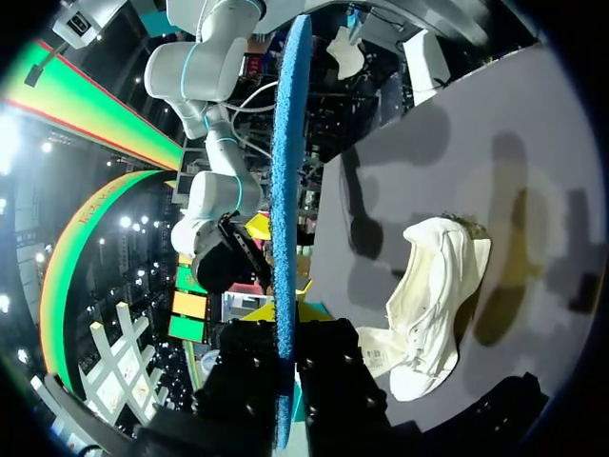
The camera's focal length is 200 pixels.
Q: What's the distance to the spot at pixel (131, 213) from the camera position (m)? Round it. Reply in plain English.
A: The spot at pixel (131, 213) sits about 4.3m away.
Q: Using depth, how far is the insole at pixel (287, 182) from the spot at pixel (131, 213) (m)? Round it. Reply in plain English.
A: That's roughly 6.4m.
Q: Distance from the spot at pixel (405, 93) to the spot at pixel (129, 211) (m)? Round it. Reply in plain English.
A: It's about 6.4m.
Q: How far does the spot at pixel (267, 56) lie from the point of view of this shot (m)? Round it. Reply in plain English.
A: I'd estimate 3.5m.
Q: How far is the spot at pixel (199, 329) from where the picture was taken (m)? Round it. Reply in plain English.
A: 6.1m or so.
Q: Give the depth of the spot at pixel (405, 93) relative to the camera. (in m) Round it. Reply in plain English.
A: The camera is 1.0m from the spot at pixel (405, 93).
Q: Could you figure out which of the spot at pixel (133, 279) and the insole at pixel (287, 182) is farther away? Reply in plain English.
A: The spot at pixel (133, 279).
